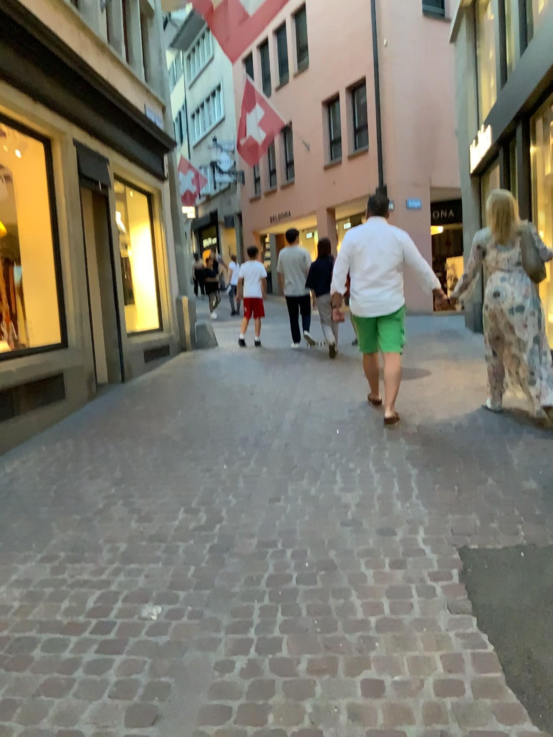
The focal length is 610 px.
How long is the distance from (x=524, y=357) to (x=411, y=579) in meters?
2.47

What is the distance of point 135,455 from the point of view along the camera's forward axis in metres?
4.45

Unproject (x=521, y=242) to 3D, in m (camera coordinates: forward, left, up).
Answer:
(4.37, -1.75, 0.85)

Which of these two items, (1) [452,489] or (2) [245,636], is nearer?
(2) [245,636]

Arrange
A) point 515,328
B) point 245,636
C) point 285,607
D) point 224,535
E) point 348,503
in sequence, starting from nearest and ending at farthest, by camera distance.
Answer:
1. point 245,636
2. point 285,607
3. point 224,535
4. point 348,503
5. point 515,328

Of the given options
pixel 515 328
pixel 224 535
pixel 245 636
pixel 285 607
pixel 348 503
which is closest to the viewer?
pixel 245 636

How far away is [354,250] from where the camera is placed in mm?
4707

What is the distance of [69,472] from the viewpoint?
4.14 m

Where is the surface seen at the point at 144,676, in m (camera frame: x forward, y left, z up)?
(2.03, 0.43, -1.05)

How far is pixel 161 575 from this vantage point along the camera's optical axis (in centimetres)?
269

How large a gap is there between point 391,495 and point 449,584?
974mm

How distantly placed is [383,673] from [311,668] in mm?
232

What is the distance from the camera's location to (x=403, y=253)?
15.4 feet

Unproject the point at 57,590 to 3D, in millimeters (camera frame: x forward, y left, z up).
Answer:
(2617, 929, -981)

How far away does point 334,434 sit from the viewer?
15.3 ft

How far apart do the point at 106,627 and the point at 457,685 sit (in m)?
1.28

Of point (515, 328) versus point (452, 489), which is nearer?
point (452, 489)

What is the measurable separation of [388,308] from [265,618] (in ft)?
9.63

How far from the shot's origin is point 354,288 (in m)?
4.74

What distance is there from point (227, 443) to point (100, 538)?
5.34ft

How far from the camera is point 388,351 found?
16.0 feet

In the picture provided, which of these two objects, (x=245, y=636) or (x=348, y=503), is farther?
(x=348, y=503)

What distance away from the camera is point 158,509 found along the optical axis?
135 inches
